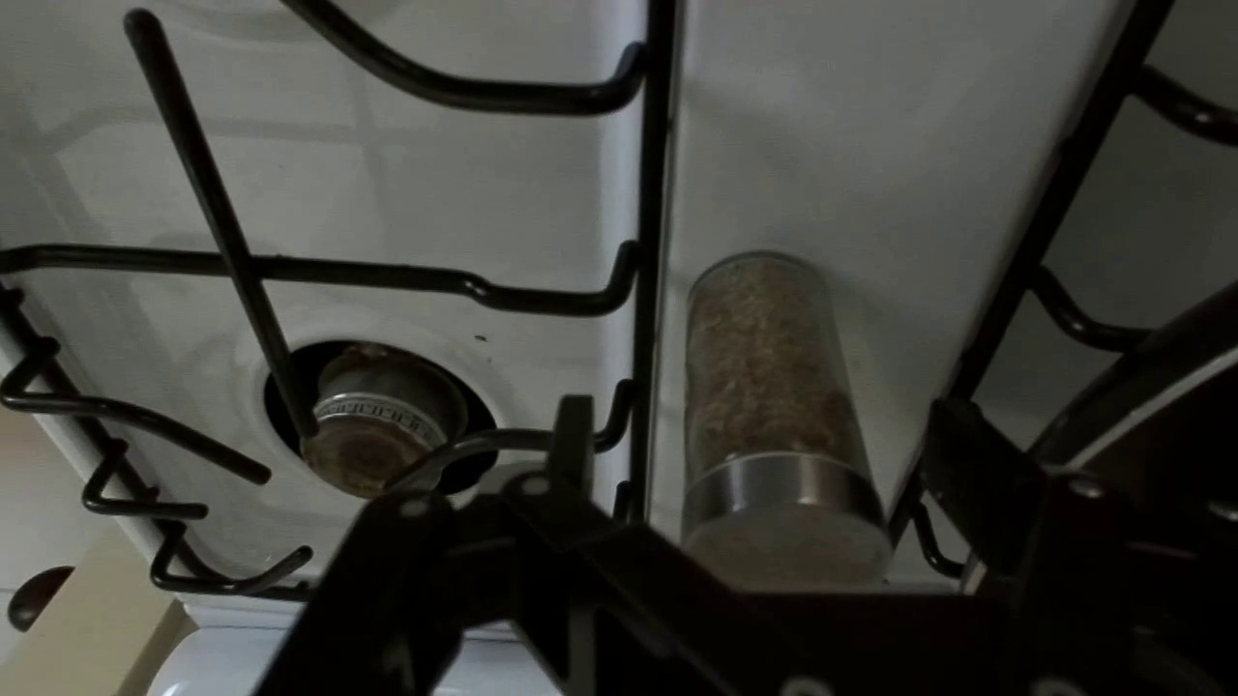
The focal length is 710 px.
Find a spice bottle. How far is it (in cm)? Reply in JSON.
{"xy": [784, 520], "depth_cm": 14.3}
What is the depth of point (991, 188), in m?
0.19
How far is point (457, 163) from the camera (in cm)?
22.5
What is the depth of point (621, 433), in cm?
23.8
